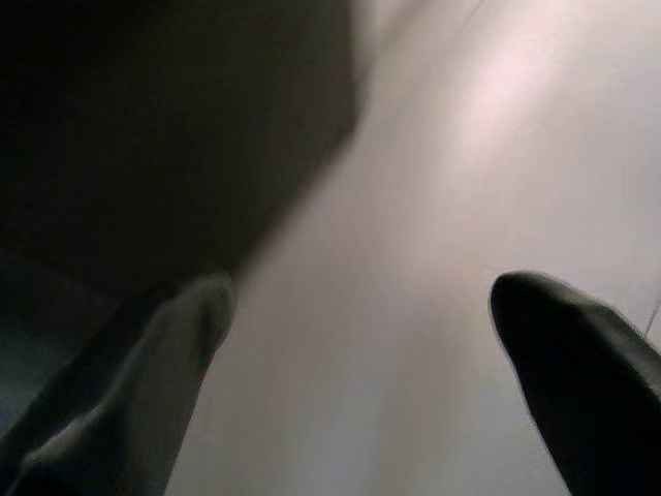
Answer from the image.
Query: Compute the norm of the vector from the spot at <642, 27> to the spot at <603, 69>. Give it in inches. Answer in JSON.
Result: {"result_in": 6.3}
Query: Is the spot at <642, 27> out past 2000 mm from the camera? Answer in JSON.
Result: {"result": false}
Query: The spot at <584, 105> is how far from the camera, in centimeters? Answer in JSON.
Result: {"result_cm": 87.6}
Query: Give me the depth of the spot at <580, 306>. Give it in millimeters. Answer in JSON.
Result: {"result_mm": 73}
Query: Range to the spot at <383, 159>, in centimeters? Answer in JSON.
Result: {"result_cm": 82.9}
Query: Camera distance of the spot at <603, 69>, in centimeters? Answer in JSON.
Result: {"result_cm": 89.0}
